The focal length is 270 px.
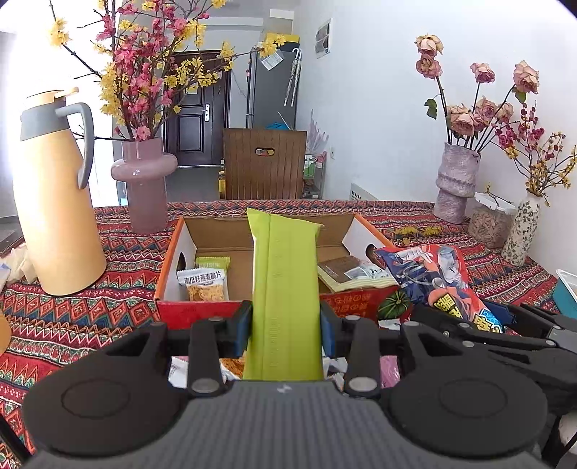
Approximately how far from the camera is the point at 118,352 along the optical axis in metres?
0.073

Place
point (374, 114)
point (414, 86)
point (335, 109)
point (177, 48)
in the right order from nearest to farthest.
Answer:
point (177, 48), point (414, 86), point (374, 114), point (335, 109)

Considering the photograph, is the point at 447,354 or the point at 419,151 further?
the point at 419,151

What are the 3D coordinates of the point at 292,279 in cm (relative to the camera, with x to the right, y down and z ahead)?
(0.4, 2.1, 14.2)

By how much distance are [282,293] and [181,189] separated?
3537 mm

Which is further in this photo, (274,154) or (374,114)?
(374,114)

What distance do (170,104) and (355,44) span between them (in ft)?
5.299

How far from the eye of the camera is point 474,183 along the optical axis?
0.653 m

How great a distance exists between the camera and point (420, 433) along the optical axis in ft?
0.126

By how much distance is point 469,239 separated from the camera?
0.611 meters

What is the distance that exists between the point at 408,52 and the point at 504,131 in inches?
28.20

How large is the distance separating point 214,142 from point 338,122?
126.02 inches

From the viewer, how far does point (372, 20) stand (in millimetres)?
1163

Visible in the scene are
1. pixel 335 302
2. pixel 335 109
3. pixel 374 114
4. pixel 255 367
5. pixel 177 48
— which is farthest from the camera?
pixel 335 109

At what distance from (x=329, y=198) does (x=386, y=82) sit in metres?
1.058

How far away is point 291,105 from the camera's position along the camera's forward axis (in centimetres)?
287.3

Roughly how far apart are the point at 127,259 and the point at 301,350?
1.428 feet

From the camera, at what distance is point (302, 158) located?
1.253 meters

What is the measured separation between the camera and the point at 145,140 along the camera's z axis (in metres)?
0.454

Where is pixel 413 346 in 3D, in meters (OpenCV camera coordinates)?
(0.042, 0.034, 0.076)

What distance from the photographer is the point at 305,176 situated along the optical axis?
2.037m

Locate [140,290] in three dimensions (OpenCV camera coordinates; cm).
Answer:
(-21.5, 7.4, 35.7)

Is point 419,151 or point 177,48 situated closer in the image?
point 177,48
